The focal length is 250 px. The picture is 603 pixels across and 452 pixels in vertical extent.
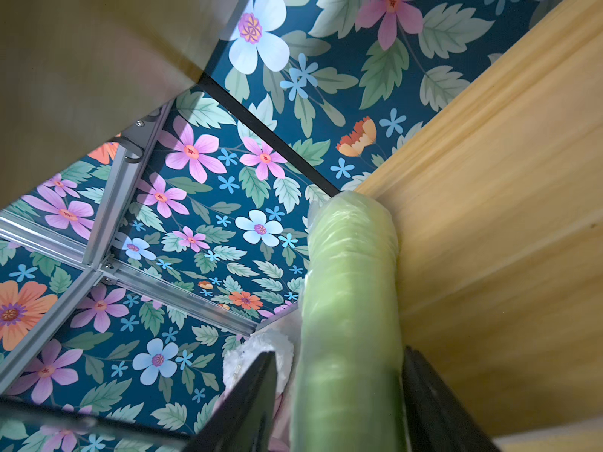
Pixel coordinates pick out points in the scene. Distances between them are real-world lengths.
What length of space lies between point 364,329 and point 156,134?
0.380 meters

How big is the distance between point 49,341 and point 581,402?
74.9cm

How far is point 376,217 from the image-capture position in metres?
0.147

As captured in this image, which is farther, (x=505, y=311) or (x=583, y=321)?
(x=505, y=311)

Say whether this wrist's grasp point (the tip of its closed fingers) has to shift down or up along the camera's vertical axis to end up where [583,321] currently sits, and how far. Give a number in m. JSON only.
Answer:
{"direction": "up", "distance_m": 0.019}

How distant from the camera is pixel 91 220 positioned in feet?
1.791

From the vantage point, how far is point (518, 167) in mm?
118

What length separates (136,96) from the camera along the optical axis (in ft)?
0.435

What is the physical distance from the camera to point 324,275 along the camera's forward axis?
12.8cm

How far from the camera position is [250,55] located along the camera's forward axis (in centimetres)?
29.7

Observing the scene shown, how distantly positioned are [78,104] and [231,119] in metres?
0.276

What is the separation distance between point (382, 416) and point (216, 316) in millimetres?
708

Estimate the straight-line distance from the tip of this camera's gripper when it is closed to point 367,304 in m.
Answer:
0.027

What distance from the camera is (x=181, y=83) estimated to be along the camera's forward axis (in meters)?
0.179

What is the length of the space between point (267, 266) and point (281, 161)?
255 millimetres

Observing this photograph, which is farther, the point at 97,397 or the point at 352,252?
the point at 97,397

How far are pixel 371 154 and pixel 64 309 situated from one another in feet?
2.117

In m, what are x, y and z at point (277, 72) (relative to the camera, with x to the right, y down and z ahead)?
(-0.027, -0.171, 0.304)

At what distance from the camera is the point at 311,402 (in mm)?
92

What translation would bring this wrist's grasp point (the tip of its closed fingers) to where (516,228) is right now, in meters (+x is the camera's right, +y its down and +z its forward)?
(0.086, -0.048, 0.010)

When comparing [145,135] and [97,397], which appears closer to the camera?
[145,135]

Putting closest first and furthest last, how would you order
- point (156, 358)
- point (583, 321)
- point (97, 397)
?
point (583, 321) < point (97, 397) < point (156, 358)

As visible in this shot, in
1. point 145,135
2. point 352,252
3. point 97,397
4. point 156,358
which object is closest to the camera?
point 352,252

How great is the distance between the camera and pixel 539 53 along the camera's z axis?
0.463ft

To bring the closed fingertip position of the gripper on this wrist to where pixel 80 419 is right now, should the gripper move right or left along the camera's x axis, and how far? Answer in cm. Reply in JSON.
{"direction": "left", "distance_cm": 7.3}

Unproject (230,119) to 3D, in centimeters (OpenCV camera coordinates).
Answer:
(-9.4, -13.6, 35.5)

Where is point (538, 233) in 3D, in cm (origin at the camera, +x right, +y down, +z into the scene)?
(10.1, 0.3, 9.6)
